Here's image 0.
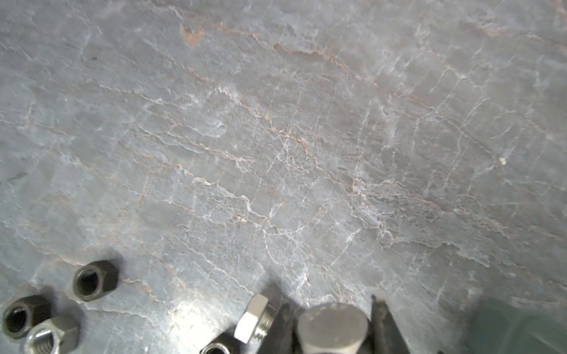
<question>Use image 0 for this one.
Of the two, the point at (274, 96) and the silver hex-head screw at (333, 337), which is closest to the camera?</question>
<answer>The silver hex-head screw at (333, 337).</answer>
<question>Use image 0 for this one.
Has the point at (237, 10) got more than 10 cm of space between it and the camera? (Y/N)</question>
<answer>Y.</answer>
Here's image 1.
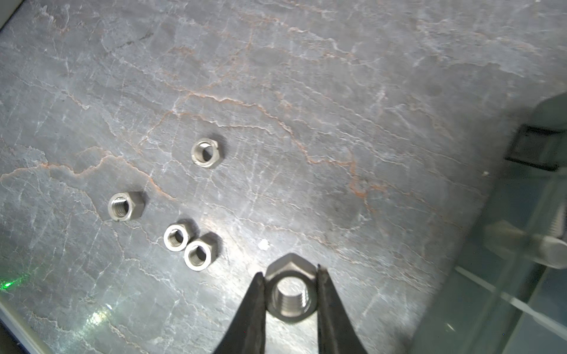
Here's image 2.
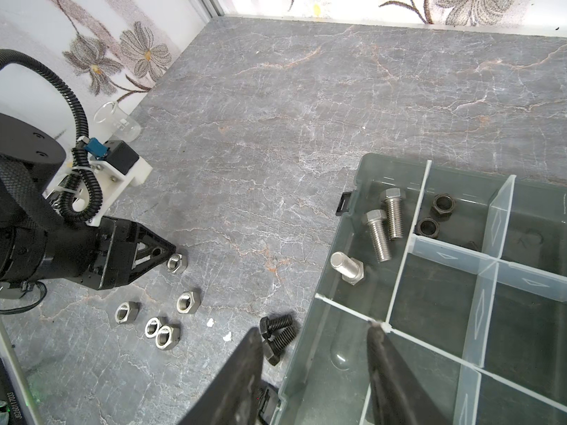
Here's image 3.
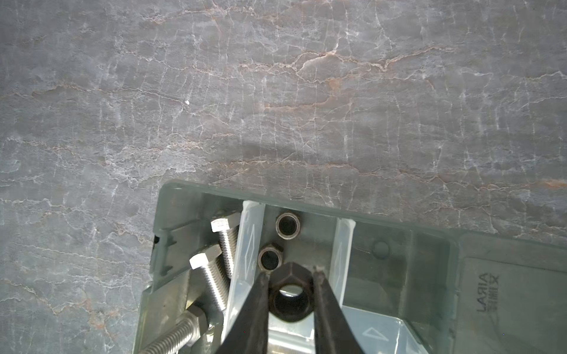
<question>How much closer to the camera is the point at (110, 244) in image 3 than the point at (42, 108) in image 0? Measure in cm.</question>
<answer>4.6 cm.</answer>
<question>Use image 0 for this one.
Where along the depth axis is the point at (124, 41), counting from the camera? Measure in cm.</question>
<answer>23.2 cm.</answer>
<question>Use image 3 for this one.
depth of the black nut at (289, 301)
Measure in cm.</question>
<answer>9.1 cm.</answer>
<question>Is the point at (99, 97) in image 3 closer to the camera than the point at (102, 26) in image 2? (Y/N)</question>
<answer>Y.</answer>
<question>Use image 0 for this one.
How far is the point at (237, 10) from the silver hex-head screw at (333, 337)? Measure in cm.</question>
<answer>21.7 cm.</answer>
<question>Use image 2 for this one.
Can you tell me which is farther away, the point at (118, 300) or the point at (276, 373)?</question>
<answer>The point at (118, 300).</answer>
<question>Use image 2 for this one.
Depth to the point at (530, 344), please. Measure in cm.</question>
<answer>17.7 cm.</answer>
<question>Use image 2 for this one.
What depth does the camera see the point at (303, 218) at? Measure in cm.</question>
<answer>30.6 cm.</answer>
